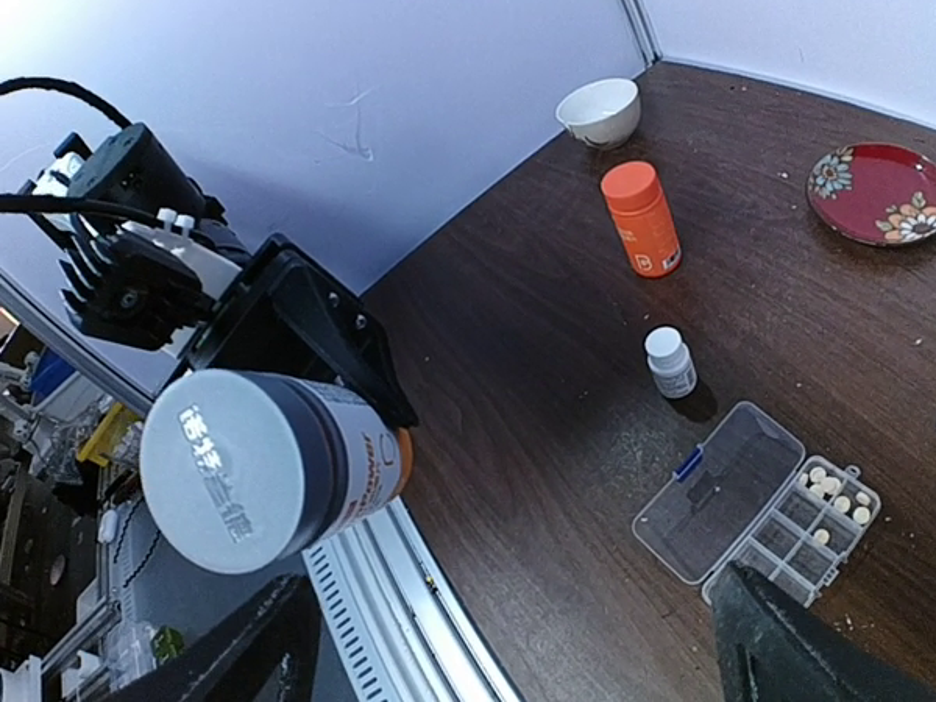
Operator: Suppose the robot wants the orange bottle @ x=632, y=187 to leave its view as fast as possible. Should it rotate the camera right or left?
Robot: Left
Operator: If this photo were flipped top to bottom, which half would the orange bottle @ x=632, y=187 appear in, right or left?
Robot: Right
